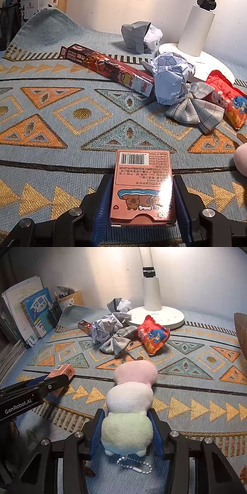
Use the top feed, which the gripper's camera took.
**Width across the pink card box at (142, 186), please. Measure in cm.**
4.0cm

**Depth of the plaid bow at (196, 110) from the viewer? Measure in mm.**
192mm

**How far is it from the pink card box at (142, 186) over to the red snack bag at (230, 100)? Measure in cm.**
17.8cm

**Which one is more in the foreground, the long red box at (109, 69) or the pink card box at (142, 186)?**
the pink card box

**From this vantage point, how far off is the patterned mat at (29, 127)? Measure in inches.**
5.8in

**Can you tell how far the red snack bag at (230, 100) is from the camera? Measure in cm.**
21.1cm

